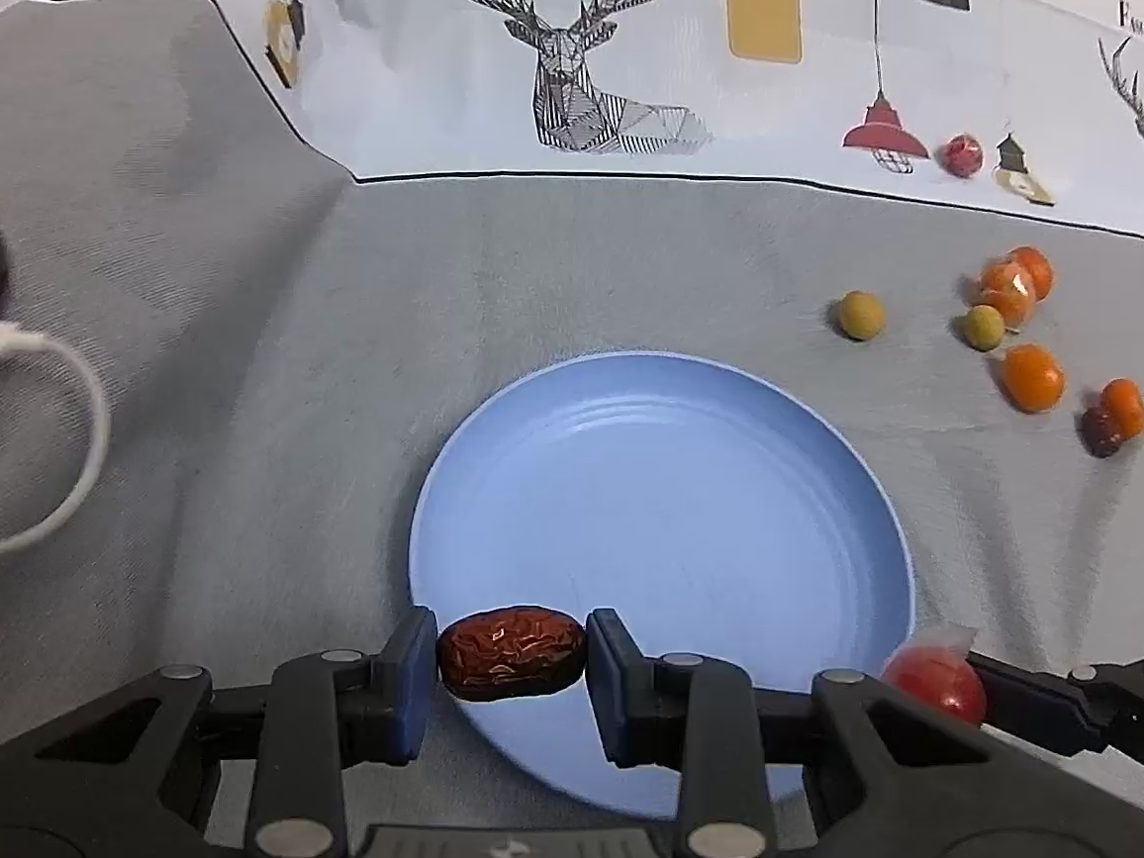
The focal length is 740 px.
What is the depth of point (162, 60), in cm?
26.9
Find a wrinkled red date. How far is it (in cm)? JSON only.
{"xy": [522, 650], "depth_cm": 13.6}
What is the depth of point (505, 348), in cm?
36.0
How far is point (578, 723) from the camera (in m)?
0.247
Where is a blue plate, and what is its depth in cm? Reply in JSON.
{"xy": [670, 489], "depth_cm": 30.7}
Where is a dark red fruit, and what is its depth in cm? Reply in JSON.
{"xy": [928, 673], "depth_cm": 16.2}
